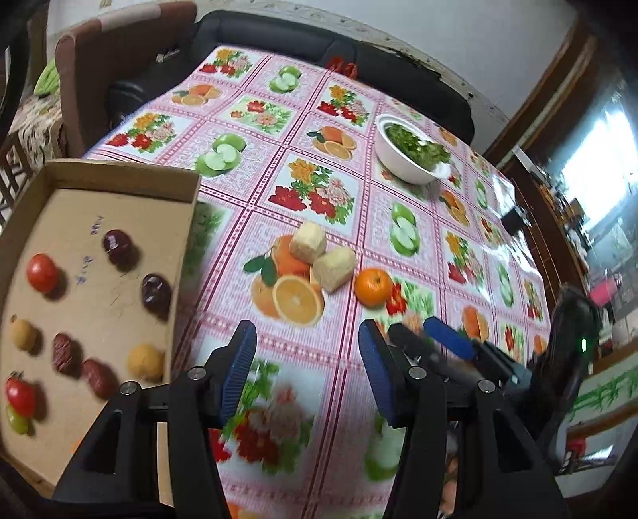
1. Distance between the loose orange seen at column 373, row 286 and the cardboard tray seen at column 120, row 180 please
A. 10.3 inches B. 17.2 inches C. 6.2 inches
A. 10.3 inches
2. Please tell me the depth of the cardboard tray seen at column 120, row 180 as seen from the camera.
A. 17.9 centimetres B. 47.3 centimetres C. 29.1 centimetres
A. 17.9 centimetres
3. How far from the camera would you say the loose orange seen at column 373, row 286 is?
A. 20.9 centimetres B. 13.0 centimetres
A. 20.9 centimetres
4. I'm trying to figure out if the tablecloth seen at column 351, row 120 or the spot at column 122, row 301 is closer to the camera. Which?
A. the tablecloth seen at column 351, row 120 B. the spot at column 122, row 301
B. the spot at column 122, row 301
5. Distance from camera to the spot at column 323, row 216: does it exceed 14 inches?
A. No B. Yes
A. No
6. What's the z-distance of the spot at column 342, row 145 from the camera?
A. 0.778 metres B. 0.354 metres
B. 0.354 metres
